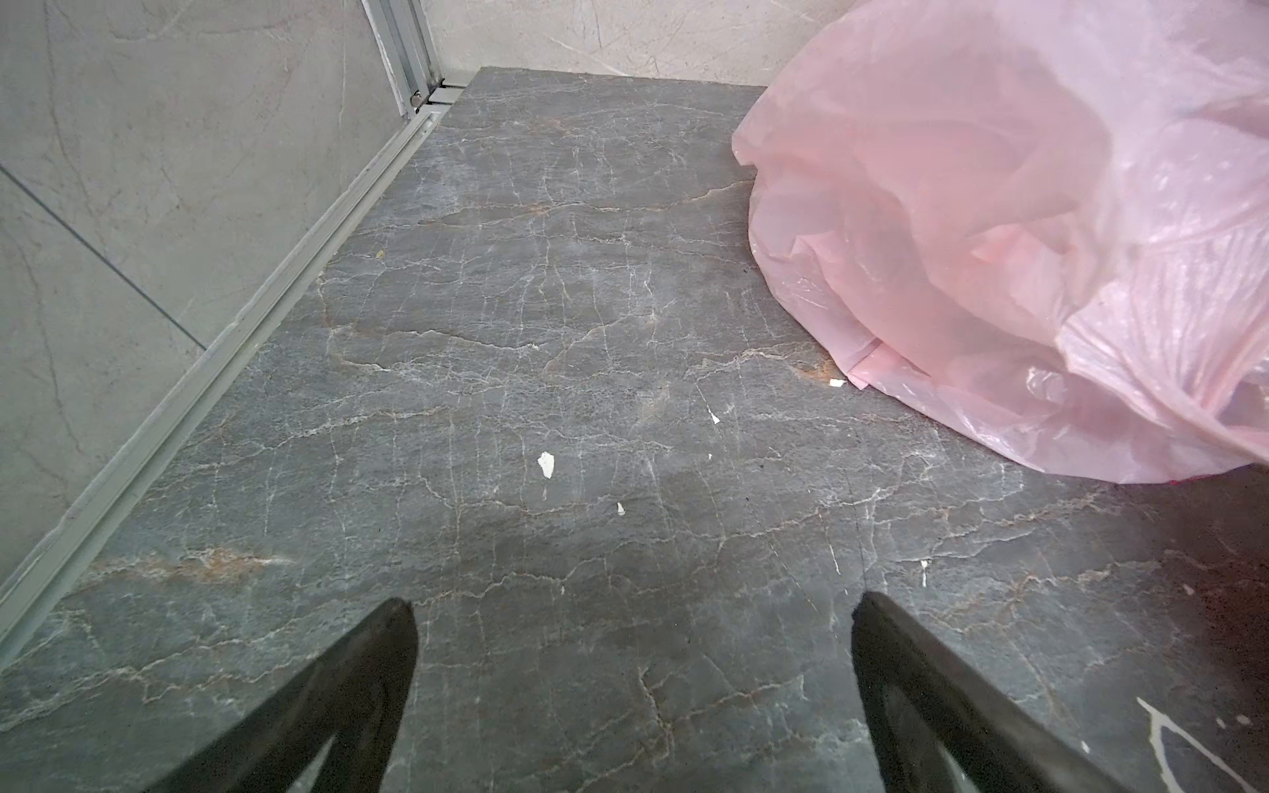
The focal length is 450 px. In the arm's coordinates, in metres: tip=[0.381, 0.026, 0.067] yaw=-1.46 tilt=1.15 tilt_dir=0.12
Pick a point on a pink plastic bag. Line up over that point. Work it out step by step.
Pink plastic bag: at (1073, 202)
Where the gripper would land: (631, 675)
Error right in the picture ≈ 0.101 m
Error up in the picture ≈ 0.071 m
Picture right, in the arm's axes = (cos(yaw), sin(yaw)) = (cos(-1.46), sin(-1.46)) = (0.111, -0.994)
Picture up, in the arm's axes = (-sin(yaw), cos(yaw)) = (0.994, 0.111)
Move = error right · picture right + error up · picture up = 0.101 · (0.111, -0.994) + 0.071 · (0.994, 0.111) = (0.082, -0.093) m
Target = tip + move = (0.381, 0.026) + (0.082, -0.093) = (0.463, -0.067) m
Length of the move = √(0.082² + (-0.093)²) = 0.124 m
Lined up before the move (within 0.02 m)? 0.124 ≥ 0.02, so no
